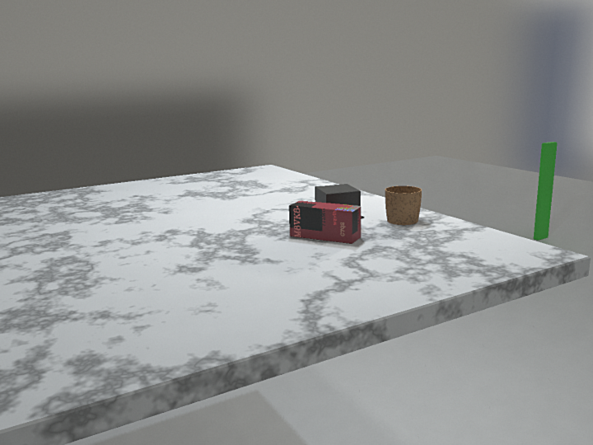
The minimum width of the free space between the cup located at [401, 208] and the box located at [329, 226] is 3.6in.
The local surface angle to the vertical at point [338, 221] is 0 degrees.
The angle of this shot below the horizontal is 15 degrees.
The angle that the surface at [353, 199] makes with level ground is 90 degrees.
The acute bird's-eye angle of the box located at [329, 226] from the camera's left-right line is 27 degrees.
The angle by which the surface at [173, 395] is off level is 90 degrees.
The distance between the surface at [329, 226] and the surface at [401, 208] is 5.8in.
